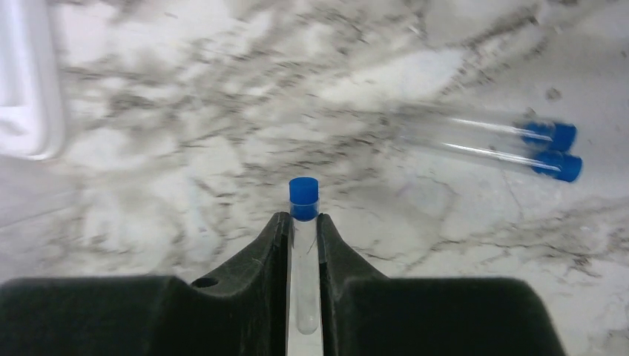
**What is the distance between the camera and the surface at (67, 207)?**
0.271 metres

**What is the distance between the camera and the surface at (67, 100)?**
0.239 metres

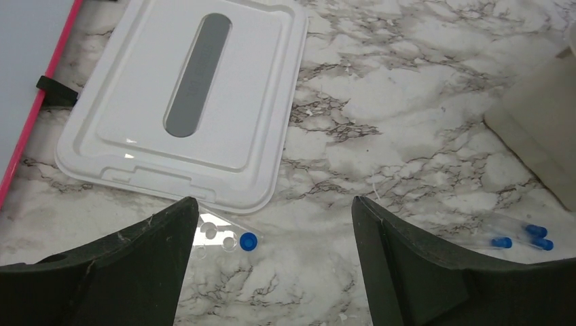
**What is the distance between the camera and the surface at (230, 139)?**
0.307 metres

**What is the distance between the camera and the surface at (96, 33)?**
0.338 metres

